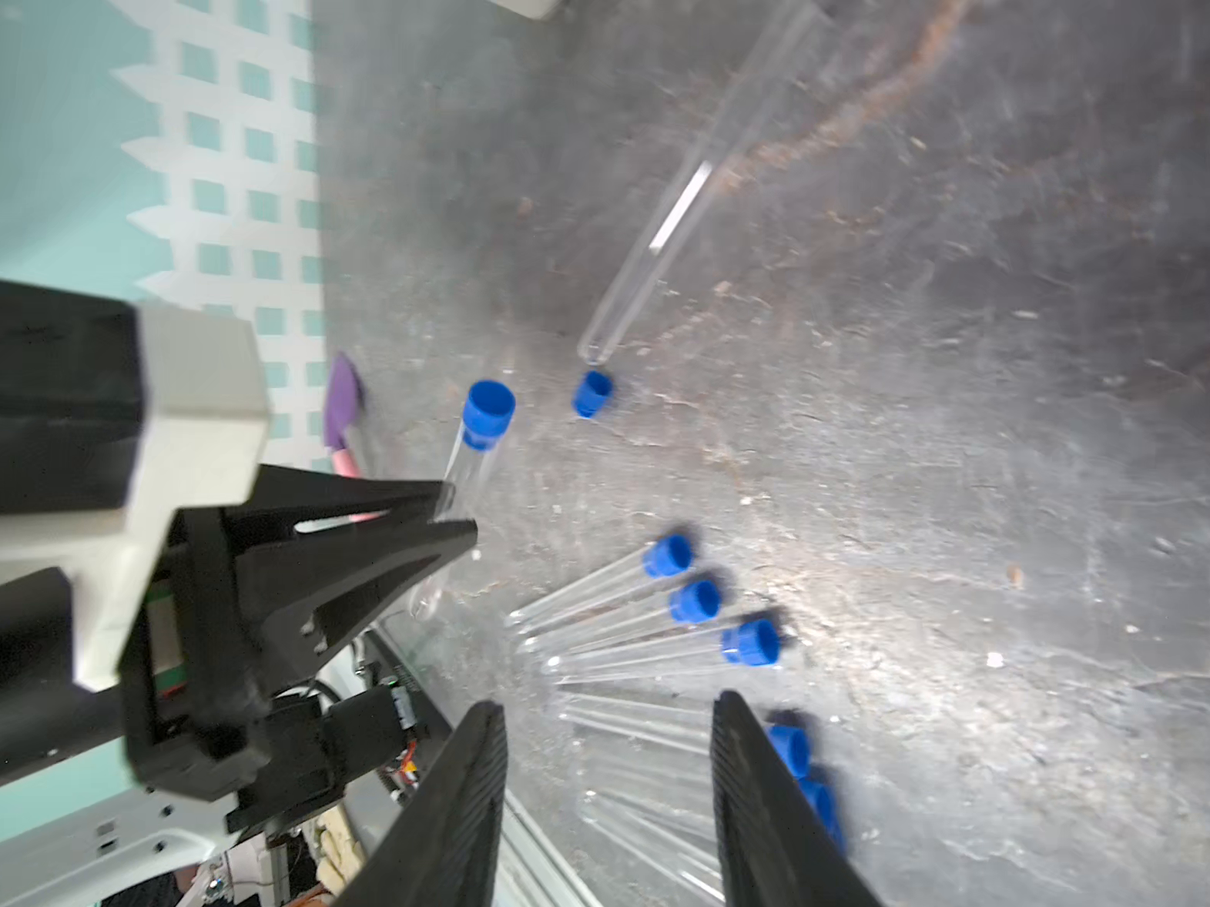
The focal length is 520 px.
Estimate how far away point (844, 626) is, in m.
0.182
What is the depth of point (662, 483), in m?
0.237
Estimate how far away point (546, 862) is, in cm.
34.8
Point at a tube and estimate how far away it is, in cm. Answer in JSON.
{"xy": [662, 248], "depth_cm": 22.3}
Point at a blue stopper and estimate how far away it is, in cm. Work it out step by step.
Pixel: (749, 643)
Opposite edges: (723, 645), (779, 641)
Span in the image = √((779 − 723)² + (645 − 641)²) = 56 px
Physical span ≈ 2.1 cm
Depth = focal length × physical span / span in the image = 520 × 2.1 / 56 = 19.5 cm
